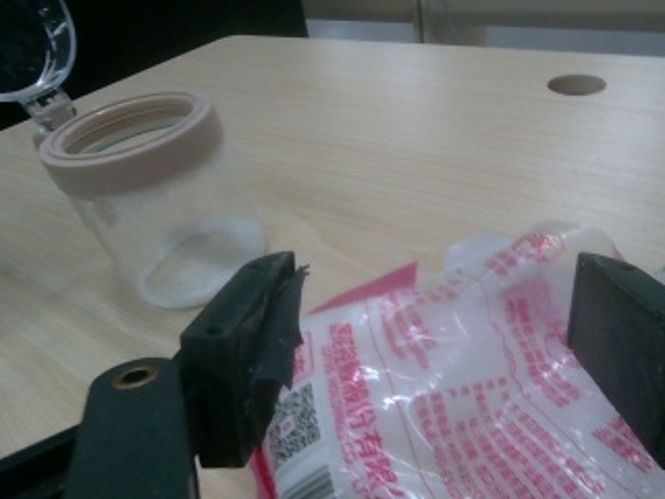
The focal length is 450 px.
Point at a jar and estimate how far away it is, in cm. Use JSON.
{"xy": [138, 161], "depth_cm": 18.9}
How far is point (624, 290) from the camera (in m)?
0.080
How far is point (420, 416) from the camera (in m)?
0.131
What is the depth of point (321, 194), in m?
0.320
